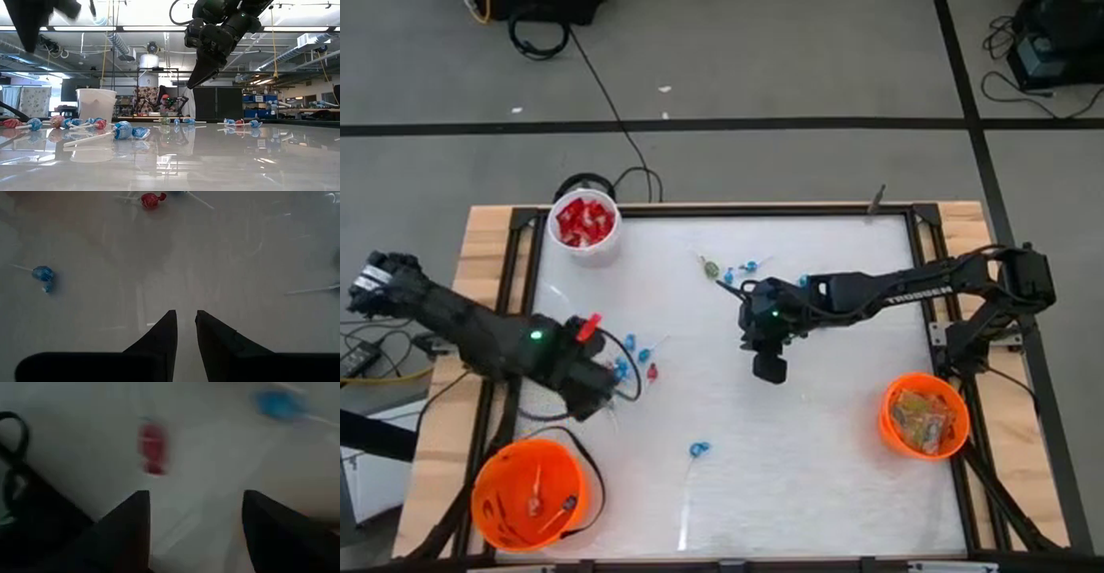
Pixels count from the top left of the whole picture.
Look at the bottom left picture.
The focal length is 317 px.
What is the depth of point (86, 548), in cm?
6.5
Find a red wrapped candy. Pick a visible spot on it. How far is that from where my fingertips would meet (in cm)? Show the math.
Where the fingertips would meet: pixel (200, 507), depth: about 11.0 cm
Red wrapped candy: pixel (152, 448), depth: about 26.7 cm
Ahead = object depth - fingertip depth = 26.7 - 11.0 = 15.7 cm
Right of the fingertips: about -2.6 cm
Down from the fingertips: about -2.2 cm
Total distance = sqrt(ahead^2 + right^2 + down^2) = sqrt(15.7^2 + (-2.6)^2 + (-2.2)^2) = 16.1 cm
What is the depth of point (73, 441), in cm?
28.0
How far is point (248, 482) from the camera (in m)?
0.259
